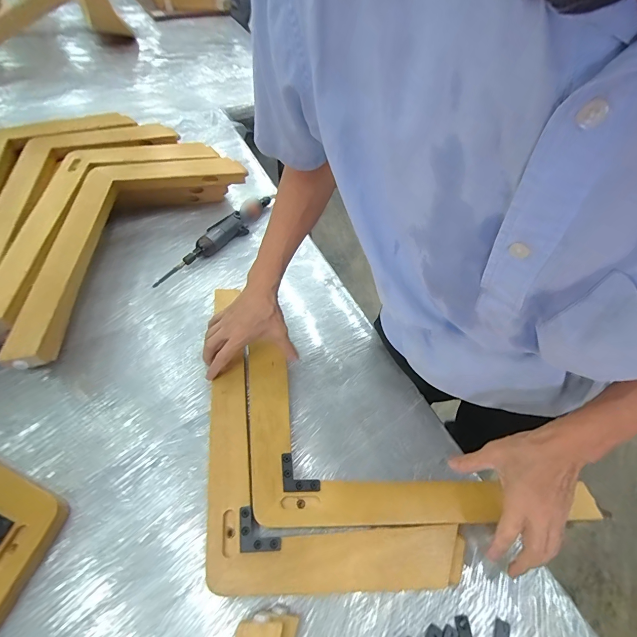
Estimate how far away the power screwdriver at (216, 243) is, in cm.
73.7
